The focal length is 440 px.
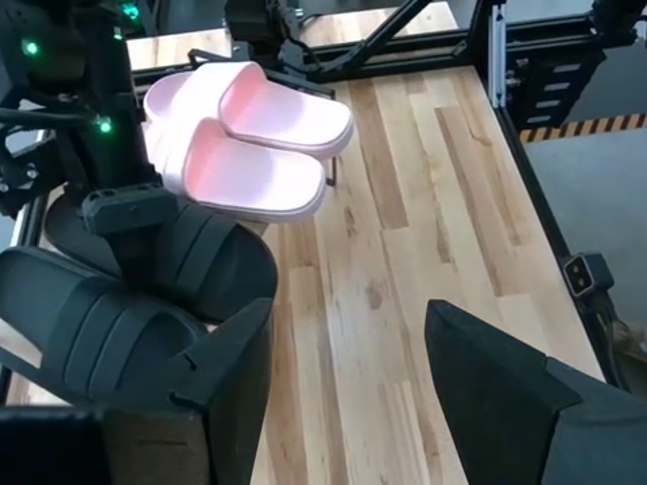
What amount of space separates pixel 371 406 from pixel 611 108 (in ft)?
6.273

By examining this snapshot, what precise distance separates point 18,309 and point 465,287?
20.09 inches

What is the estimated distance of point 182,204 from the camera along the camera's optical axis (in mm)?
401

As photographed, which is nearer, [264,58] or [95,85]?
[95,85]

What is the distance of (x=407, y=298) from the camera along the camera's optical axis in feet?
1.915

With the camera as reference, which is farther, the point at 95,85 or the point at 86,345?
the point at 86,345

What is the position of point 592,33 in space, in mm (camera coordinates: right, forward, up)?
(484, 789, 378)

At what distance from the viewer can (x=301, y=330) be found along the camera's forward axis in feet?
1.862

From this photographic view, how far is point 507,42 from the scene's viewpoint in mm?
788

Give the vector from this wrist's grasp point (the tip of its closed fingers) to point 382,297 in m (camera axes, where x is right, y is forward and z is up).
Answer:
(0.069, 0.476, -0.053)

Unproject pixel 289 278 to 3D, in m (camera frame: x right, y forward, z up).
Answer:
(-0.048, 0.604, -0.049)

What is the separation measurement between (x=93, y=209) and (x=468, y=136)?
1.953 ft

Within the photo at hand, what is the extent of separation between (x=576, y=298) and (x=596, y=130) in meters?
1.629

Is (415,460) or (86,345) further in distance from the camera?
(415,460)

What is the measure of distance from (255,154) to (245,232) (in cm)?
11.0

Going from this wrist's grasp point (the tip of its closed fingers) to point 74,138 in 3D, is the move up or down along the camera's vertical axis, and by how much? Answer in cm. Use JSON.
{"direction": "up", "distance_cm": 9.0}

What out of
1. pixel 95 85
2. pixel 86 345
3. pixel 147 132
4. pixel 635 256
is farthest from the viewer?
pixel 635 256

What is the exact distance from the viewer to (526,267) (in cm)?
59.8

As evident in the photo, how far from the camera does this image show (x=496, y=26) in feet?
2.310

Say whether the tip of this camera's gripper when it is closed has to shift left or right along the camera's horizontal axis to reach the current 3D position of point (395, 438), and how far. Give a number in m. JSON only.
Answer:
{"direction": "right", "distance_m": 0.074}

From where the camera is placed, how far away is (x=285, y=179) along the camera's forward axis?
460mm

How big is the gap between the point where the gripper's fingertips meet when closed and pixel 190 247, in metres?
0.306

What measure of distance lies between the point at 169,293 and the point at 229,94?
23.5 cm

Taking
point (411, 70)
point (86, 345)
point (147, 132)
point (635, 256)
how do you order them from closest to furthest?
1. point (86, 345)
2. point (147, 132)
3. point (411, 70)
4. point (635, 256)

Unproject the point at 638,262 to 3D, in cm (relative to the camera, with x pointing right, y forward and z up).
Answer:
(116.4, 161.3, -7.2)

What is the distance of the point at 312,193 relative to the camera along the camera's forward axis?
0.449 m

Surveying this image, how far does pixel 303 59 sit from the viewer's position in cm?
78.3
